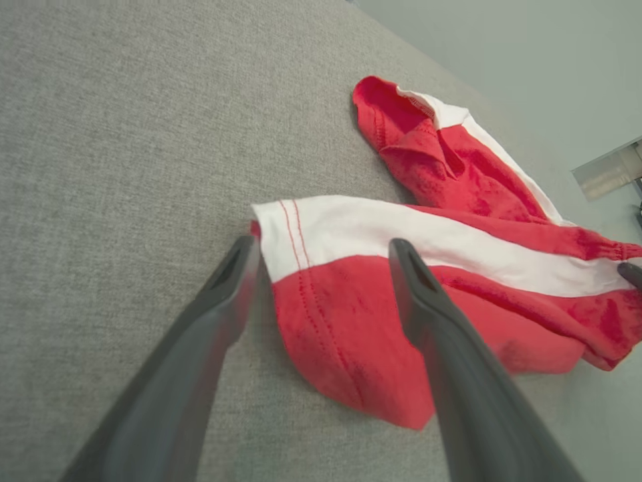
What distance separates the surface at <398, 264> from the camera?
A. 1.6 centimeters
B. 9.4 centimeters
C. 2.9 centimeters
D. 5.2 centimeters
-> B.
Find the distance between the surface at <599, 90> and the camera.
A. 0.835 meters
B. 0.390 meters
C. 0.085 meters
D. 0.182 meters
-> A.
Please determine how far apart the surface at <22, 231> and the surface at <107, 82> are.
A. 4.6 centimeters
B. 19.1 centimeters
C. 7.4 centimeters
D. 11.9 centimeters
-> C.
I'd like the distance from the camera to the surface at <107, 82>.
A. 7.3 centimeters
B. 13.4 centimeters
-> B.
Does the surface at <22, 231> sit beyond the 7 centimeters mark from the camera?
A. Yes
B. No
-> A.
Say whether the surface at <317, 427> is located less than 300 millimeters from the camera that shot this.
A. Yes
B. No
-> A.
